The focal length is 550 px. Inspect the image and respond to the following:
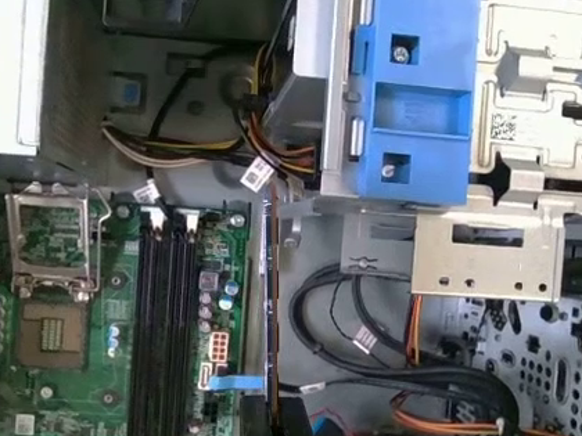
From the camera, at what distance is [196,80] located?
356 mm

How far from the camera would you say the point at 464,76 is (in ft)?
0.690

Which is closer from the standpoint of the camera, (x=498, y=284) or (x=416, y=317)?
(x=498, y=284)

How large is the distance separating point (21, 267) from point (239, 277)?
13.5cm

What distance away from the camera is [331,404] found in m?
0.370

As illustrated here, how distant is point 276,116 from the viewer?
283 millimetres

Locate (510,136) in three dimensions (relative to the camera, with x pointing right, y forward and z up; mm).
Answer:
(84, 223, 31)

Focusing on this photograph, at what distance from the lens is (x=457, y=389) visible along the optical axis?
1.091 ft

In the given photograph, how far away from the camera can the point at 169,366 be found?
0.334 m

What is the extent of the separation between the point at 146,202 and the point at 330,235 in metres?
0.124

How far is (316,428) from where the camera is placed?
327 millimetres

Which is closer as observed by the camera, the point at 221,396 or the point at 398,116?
the point at 398,116

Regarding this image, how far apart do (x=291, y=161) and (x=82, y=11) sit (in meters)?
0.142

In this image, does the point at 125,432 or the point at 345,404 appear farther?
the point at 345,404

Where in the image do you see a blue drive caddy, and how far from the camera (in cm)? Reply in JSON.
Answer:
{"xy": [421, 72], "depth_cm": 20.7}

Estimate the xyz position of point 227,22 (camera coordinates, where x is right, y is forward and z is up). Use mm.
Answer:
(-36, 308, 109)

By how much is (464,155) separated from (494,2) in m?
0.063

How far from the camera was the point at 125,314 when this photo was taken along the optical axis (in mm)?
335
